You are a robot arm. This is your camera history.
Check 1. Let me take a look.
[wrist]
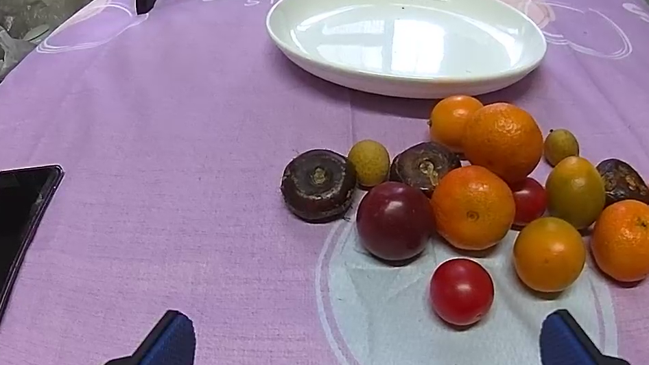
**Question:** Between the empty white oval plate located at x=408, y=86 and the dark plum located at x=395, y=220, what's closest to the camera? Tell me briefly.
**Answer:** Looks like the dark plum.

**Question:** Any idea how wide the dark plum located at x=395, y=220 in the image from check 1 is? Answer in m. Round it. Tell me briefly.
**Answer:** Roughly 0.04m.

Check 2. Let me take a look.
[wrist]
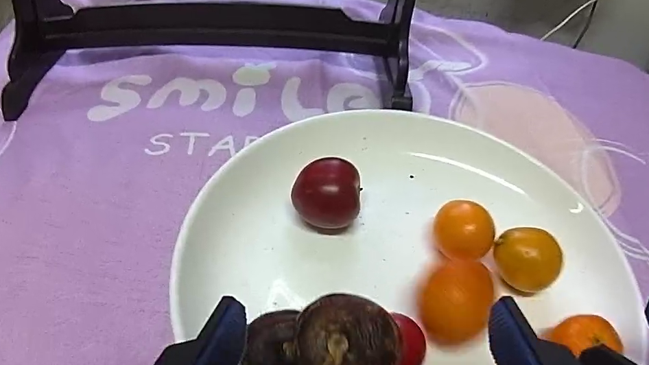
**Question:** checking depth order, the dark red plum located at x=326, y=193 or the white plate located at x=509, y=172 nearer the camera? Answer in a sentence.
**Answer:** The dark red plum is closer.

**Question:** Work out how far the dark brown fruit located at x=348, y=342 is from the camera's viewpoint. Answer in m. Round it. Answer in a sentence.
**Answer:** Its depth is about 0.15m.

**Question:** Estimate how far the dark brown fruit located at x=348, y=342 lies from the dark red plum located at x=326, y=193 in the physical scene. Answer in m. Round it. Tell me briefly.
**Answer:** About 0.09m.

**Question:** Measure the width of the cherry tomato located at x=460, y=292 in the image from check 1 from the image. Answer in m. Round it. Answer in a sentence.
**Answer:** It's about 0.03m across.

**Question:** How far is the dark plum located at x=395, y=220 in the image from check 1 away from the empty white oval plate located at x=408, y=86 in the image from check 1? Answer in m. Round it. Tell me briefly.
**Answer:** 0.12m or so.

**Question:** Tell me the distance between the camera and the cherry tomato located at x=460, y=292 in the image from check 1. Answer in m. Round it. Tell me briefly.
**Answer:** Roughly 0.18m.

